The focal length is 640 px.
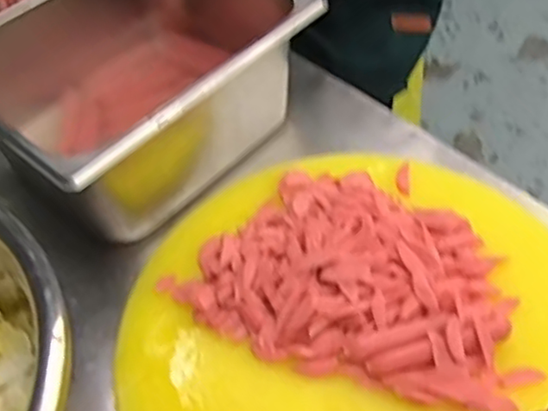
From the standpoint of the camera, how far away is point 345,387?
1.616 ft

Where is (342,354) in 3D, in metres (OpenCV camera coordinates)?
(0.052, 0.114, 0.499)

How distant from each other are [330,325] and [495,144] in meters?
1.19

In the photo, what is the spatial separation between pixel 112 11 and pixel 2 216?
332 millimetres

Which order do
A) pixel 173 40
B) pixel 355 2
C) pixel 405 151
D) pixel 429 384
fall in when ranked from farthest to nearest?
pixel 355 2
pixel 173 40
pixel 405 151
pixel 429 384

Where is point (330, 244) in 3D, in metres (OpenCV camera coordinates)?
(0.046, 0.032, 0.522)

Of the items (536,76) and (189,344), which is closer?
(189,344)

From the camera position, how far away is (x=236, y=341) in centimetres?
52.0

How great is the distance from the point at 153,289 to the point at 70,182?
0.13 meters

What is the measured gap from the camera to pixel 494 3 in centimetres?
183.5

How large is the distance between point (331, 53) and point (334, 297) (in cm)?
49.2

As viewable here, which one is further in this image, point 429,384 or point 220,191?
point 220,191

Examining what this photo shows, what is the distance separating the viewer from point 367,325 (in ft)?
1.64

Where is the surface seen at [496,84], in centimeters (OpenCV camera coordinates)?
(57.7, -31.5, 166.5)

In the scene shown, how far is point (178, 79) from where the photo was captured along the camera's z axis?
2.361 feet

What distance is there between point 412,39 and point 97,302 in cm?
60.5

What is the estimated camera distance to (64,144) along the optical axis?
650 millimetres

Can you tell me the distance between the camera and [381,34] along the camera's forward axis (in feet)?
3.00

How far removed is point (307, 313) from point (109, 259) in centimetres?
21.5

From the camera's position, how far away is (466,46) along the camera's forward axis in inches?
69.24

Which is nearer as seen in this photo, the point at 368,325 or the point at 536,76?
the point at 368,325

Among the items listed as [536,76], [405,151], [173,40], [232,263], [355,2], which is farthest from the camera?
[536,76]

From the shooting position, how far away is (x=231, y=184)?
2.258ft
